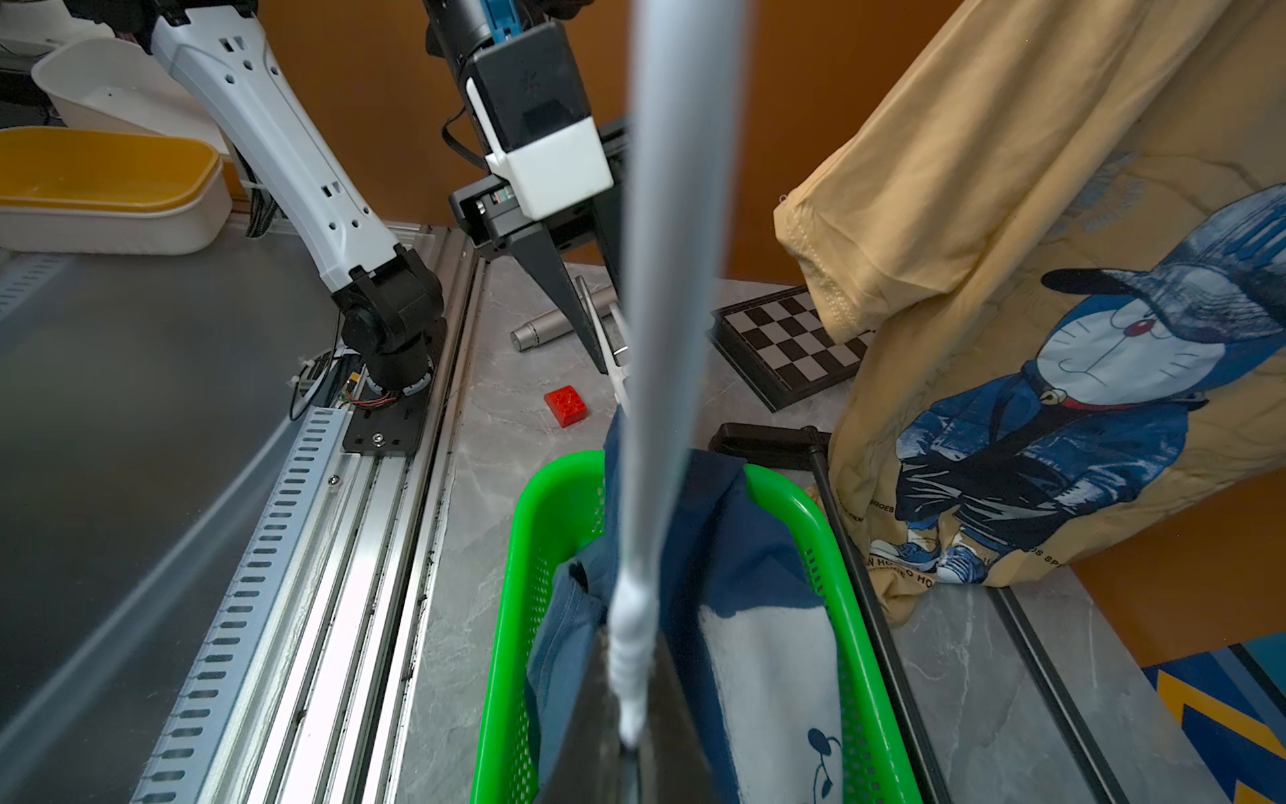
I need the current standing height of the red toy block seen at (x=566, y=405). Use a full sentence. The red toy block seen at (x=566, y=405) stands 1.8 centimeters high.
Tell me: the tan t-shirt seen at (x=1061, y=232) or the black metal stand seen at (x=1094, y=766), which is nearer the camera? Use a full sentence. Of the tan t-shirt seen at (x=1061, y=232) and the black metal stand seen at (x=1094, y=766), the camera is closer to the tan t-shirt.
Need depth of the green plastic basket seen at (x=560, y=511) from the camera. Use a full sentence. The range from the camera to the green plastic basket seen at (x=560, y=511) is 38.6 centimeters.
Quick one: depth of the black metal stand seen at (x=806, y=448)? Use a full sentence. Seen from the camera, the black metal stand seen at (x=806, y=448) lies at a depth of 52.5 centimeters.
